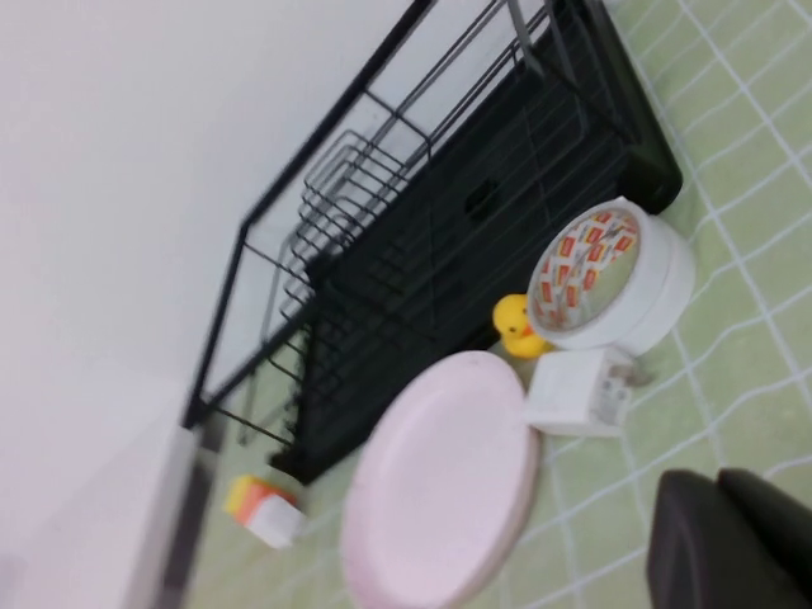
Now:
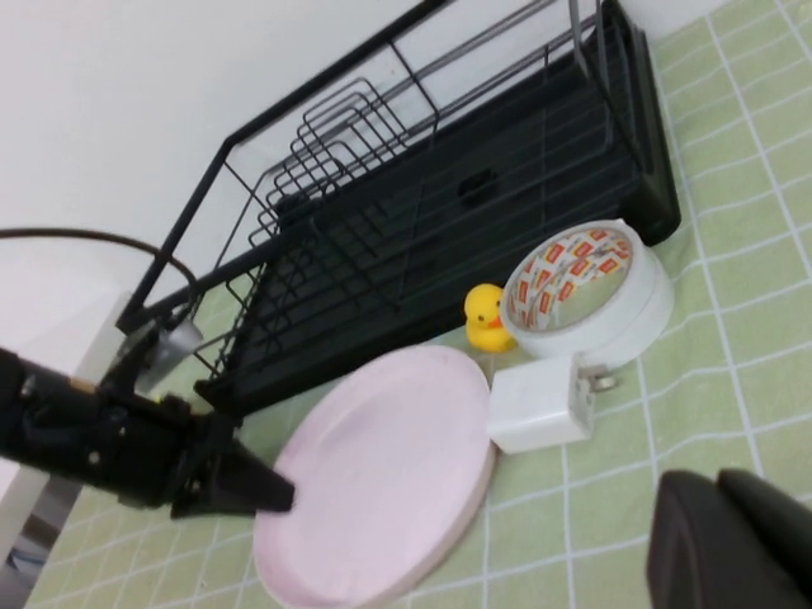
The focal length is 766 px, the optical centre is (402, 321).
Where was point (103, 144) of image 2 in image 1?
[132, 259]
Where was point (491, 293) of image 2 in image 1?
[515, 303]
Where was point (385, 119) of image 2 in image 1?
[380, 162]
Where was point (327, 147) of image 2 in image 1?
[335, 203]
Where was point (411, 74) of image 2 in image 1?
[392, 112]
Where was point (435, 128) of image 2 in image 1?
[430, 154]
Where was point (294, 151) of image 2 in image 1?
[304, 216]
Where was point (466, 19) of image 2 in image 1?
[428, 44]
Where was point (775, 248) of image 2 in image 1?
[780, 181]
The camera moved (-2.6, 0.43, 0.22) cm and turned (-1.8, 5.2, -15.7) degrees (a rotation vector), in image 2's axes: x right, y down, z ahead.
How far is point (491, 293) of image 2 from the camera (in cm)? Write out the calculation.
Match in image 1: (515, 303)
Lens distortion: small
With the camera's turn undone = (515, 303) rotated by (1.8, -5.2, 15.7) degrees = (450, 301)
Parallax in x = 450 - 491 = -41 px
Pixels from centre = 450 - 402 = 48 px
Depth = (focal length · move right - pixels from centre · move ahead) / parallax = (766 · (-2.6) - 48 · 0.22) / (-41) = (-1991.6 - 10.56) / (-41) = -2002.16 / (-41) = 48.8 cm
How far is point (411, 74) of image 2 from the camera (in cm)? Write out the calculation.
Match in image 1: (392, 112)
Lens distortion: small
With the camera's turn undone = (392, 112) rotated by (1.8, -5.2, 15.7) degrees = (384, 81)
Parallax in x = 384 - 411 = -27 px
Pixels from centre = 384 - 402 = -18 px
Depth = (focal length · move right - pixels from centre · move ahead) / parallax = (766 · (-2.6) - (-18) · 0.22) / (-27) = (-1991.6 - (-3.96)) / (-27) = -1987.64 / (-27) = 73.6 cm
